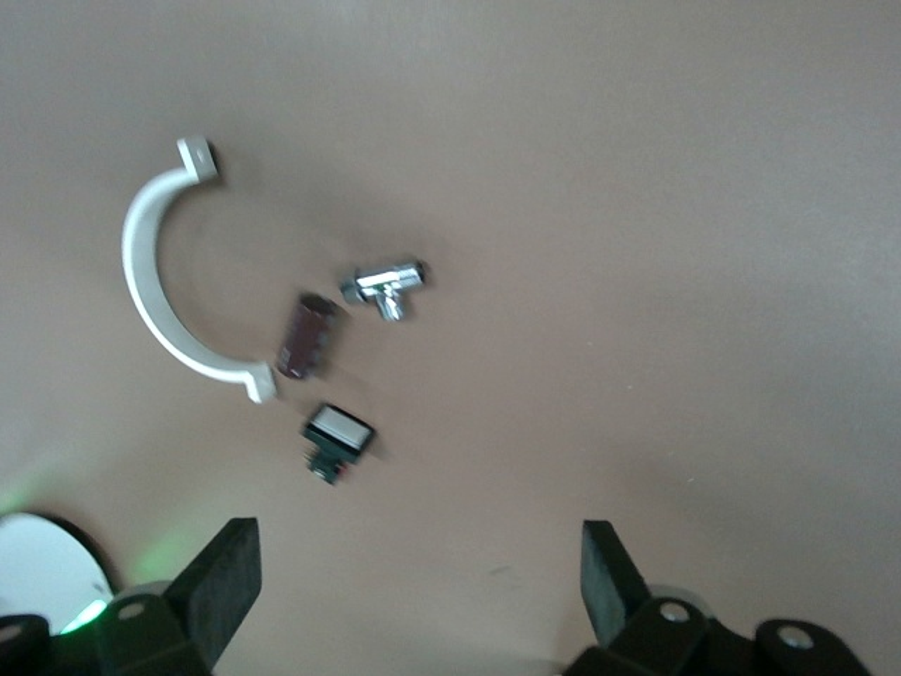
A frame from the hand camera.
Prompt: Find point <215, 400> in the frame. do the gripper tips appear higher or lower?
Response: lower

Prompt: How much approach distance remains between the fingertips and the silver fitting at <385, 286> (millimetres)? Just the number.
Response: 222

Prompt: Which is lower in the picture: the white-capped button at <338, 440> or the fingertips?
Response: the fingertips

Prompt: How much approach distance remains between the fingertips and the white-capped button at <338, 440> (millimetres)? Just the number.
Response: 252

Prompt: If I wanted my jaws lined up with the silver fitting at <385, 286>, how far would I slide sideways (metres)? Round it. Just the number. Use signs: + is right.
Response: -0.04

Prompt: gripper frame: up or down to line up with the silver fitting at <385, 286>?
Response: up

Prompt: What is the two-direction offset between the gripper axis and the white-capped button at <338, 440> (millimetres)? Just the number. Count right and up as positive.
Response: [-79, -34]

